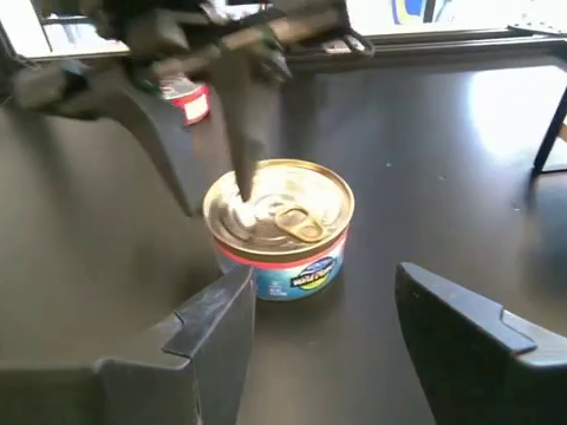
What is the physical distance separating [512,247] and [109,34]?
26.2 cm

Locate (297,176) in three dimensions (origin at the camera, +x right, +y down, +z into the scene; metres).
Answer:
(0.008, -0.021, 0.223)

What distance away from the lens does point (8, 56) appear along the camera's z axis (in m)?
0.45

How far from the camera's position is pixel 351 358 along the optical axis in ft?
0.63

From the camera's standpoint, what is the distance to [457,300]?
0.259 feet

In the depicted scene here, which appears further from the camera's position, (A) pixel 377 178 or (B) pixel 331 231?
(A) pixel 377 178

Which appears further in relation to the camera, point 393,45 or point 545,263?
point 393,45

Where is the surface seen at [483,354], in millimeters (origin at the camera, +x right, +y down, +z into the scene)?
(34, 24, 64)

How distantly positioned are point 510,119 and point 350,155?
177 mm

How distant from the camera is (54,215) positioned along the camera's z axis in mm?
291

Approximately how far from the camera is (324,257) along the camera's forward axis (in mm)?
202

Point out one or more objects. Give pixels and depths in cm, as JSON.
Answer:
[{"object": "silver-lidded tin", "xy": [278, 230], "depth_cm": 19.9}, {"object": "lid", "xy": [287, 194], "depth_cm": 21.6}]

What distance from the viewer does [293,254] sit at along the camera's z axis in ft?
0.62

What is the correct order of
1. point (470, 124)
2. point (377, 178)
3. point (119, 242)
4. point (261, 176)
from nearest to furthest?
point (261, 176) < point (119, 242) < point (377, 178) < point (470, 124)

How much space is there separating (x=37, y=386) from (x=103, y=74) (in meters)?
0.19

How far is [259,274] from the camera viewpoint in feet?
0.67

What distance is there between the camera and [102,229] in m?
0.28

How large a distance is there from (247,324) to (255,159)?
0.410 ft
